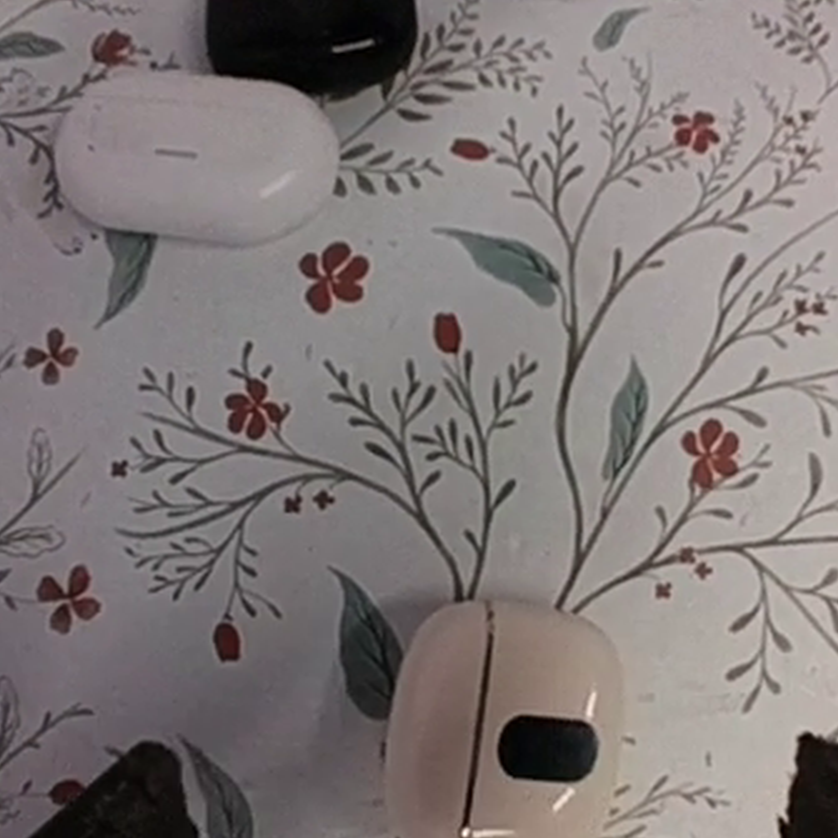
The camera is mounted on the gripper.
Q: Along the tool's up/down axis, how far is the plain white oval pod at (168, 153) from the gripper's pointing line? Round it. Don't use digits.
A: up five centimetres
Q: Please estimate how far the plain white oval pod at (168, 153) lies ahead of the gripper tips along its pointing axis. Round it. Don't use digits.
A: eleven centimetres
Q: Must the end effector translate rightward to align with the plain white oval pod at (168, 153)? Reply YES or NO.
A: NO
